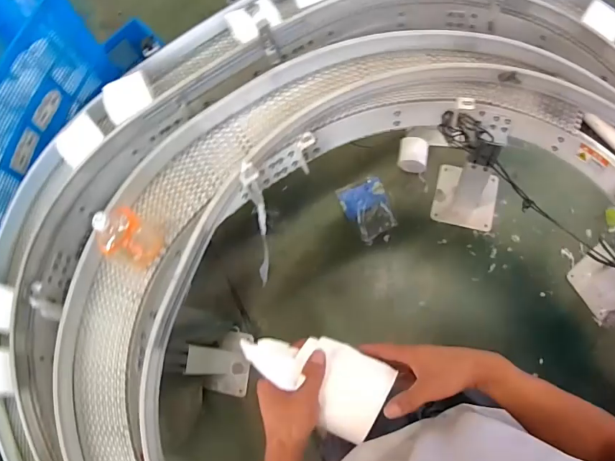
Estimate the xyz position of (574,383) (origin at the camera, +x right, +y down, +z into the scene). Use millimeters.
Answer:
(1095, 685, 1541)

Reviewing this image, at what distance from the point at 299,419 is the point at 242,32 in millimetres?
912

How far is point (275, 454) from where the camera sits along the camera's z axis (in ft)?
1.524

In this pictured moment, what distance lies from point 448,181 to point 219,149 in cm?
110.1

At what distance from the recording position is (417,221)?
173.4cm

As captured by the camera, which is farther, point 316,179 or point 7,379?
point 316,179

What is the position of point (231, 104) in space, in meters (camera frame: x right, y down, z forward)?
(-0.184, -0.293, 1.007)

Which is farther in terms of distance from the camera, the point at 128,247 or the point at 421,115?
the point at 421,115

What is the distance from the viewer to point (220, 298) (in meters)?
1.812

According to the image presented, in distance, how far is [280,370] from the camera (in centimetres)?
47.7

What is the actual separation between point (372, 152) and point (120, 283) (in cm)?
124.3

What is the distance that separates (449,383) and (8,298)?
106.0 centimetres

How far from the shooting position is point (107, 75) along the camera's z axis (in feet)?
4.940

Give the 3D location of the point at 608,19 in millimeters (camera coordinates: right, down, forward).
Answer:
(815, -569, 899)

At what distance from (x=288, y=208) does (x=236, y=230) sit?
0.236m

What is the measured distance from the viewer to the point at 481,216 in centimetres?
171.0

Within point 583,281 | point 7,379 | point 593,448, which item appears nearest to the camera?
point 593,448

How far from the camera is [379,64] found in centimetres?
104.2

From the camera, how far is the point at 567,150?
95.9 cm

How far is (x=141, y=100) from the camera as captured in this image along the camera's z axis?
1030 millimetres

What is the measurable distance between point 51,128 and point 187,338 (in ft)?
2.758

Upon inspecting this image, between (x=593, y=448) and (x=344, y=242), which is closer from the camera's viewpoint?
(x=593, y=448)

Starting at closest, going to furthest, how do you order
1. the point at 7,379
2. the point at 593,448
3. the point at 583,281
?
the point at 593,448 < the point at 7,379 < the point at 583,281
